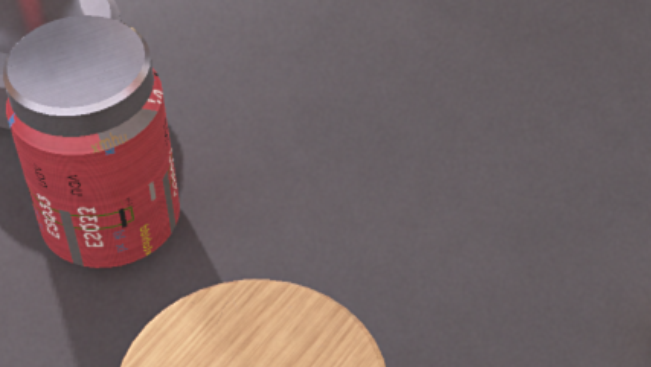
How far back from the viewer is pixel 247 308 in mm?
324

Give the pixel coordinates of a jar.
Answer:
(92, 139)

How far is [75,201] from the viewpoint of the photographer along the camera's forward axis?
1.477 ft

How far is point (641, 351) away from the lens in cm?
45.9

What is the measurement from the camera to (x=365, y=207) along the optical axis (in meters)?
0.509

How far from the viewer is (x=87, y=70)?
1.414 ft

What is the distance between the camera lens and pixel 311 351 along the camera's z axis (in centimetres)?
31.4

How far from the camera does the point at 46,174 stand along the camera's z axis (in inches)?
17.41
